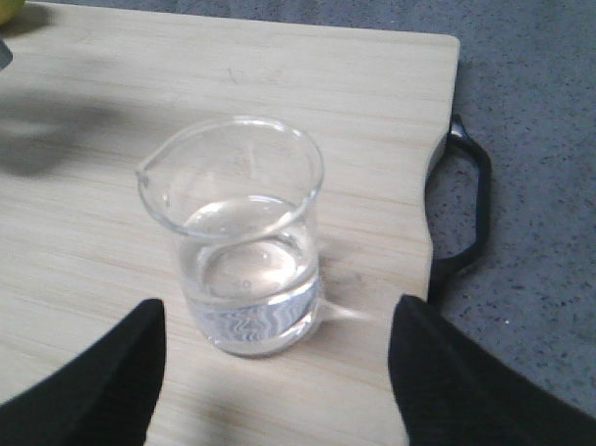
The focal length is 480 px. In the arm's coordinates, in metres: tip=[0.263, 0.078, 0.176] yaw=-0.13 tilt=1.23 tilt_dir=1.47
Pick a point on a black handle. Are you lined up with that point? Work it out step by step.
Black handle: at (483, 206)
Where the gripper would land, going straight down: (303, 409)
Gap right in the image ≈ 0.083 m
Gap up in the image ≈ 0.087 m
Image right, in the arm's axes = (cos(yaw), sin(yaw)) = (cos(-0.13), sin(-0.13)) = (0.992, -0.130)
Image up, in the arm's axes = (-sin(yaw), cos(yaw)) = (0.130, 0.992)
Move = gap right * image right + gap up * image up = 0.083 * (0.992, -0.130) + 0.087 * (0.130, 0.992) = (0.094, 0.076) m
Goal = tip + move = (0.263, 0.078) + (0.094, 0.076) = (0.357, 0.154) m
Length of the move = sqrt(0.094^2 + 0.076^2) = 0.121 m
Lined up (within 0.02 m)? 0.121 >= 0.02, so no
